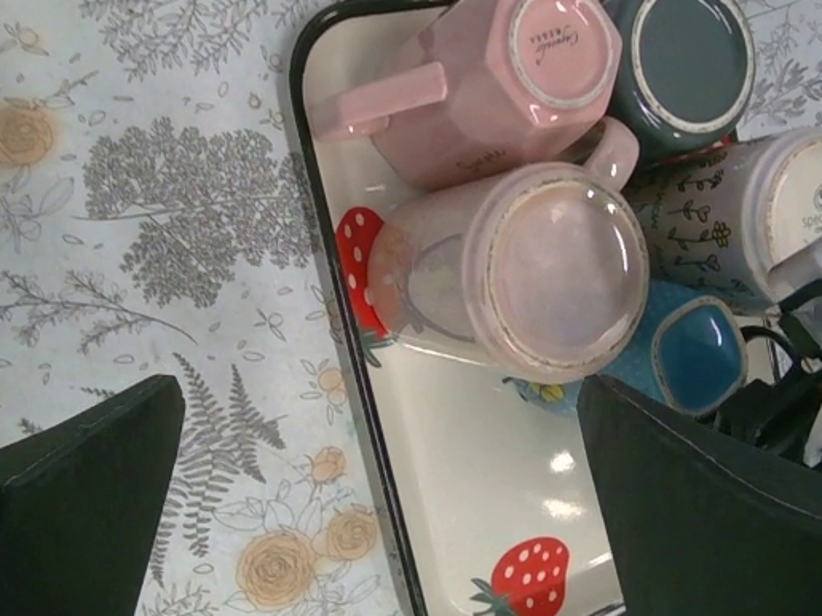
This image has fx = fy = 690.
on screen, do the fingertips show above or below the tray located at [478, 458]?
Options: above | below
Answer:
above
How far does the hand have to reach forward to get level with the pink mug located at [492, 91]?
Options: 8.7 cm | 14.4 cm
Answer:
14.4 cm
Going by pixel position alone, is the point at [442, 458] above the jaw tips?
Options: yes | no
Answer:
no
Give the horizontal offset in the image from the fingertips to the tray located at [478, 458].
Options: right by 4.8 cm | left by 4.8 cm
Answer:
right by 4.8 cm
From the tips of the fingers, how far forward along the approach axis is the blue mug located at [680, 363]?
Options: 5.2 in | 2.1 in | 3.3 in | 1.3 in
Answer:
3.3 in
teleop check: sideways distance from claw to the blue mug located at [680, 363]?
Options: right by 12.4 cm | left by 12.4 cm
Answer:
right by 12.4 cm
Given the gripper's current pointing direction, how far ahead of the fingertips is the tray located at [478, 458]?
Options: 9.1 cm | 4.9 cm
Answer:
9.1 cm
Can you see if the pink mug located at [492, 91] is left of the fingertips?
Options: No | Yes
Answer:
No
